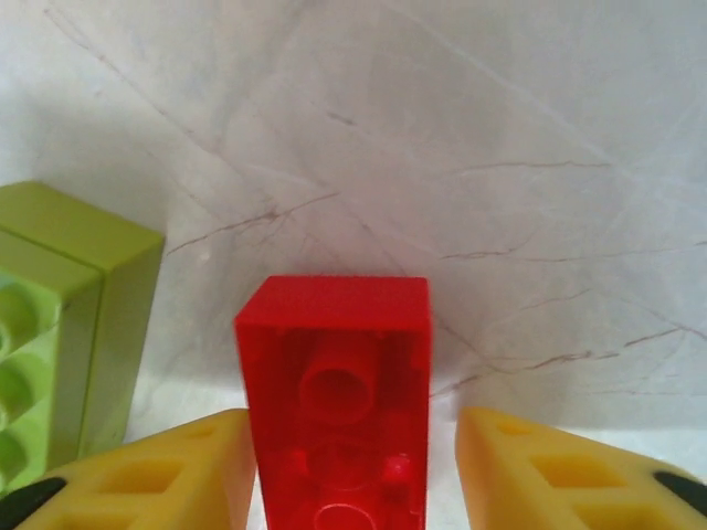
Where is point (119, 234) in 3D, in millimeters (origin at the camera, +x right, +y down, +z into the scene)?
(-46, -6, 86)

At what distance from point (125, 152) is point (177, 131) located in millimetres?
13

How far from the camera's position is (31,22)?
0.262ft

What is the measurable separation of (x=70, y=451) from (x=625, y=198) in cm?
11.8

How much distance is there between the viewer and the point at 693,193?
0.243ft

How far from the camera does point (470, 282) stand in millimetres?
86

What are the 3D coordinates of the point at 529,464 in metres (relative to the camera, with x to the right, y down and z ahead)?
(0.028, 0.030, 0.066)

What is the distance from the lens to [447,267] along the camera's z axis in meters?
0.086

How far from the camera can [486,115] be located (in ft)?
0.244

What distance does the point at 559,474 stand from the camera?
71 mm

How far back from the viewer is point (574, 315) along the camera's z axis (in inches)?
3.36

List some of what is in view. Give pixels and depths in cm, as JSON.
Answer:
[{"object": "small red lego", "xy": [337, 387], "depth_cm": 7.3}, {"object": "lime brick", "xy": [55, 331], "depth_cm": 6.8}]

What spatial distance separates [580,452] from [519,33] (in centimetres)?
6.8

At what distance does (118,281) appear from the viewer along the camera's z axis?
8.0 centimetres

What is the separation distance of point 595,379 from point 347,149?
69 mm
